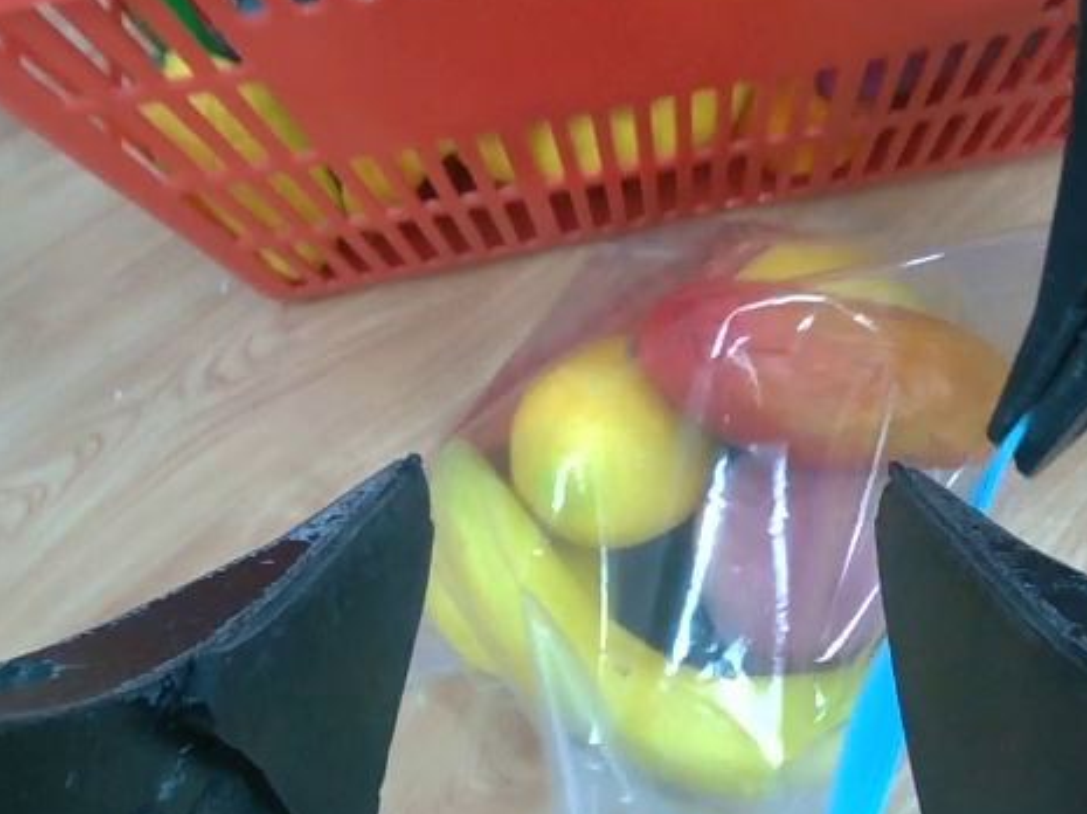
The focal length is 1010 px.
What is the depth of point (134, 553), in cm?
40.9
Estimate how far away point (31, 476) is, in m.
0.425
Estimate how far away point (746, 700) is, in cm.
29.6
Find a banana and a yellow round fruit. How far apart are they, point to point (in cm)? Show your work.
Banana: at (590, 651), depth ≈ 30.2 cm
Yellow round fruit: at (601, 450), depth ≈ 30.3 cm
Offset in the image plane ≈ 6.0 cm
Depth offset = 30.3 - 30.2 = 0.1 cm
Straight-line distance = √(offset in the image plane² + depth offset²) = √(6.0² + 0.1²) = 6.0 cm
